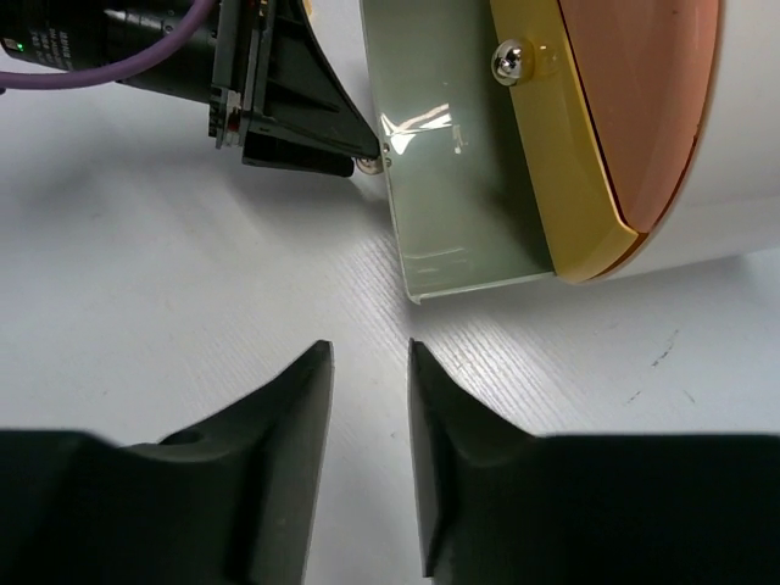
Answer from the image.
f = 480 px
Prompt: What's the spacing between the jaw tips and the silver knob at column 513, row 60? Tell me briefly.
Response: Straight-line range from the fingertips to the silver knob at column 513, row 60: 17.8 cm.

